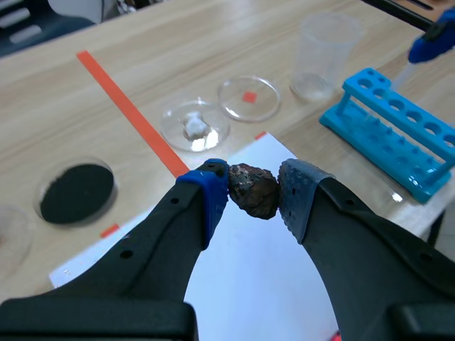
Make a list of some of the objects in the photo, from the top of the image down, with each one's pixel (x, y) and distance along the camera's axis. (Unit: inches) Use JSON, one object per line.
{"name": "dark chair", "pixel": [52, 25], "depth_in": 36.2}
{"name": "clear plastic cup", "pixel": [327, 40], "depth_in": 15.6}
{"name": "petri dish", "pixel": [248, 98], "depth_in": 16.5}
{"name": "petri dish", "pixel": [198, 125], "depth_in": 14.5}
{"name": "white cotton ball", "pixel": [195, 128], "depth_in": 14.4}
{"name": "blue test tube rack", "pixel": [416, 170], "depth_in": 13.2}
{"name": "black powder", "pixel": [82, 190], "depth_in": 12.6}
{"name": "petri dish", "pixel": [16, 229], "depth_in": 11.7}
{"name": "white paper sheet", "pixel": [254, 280], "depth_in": 10.8}

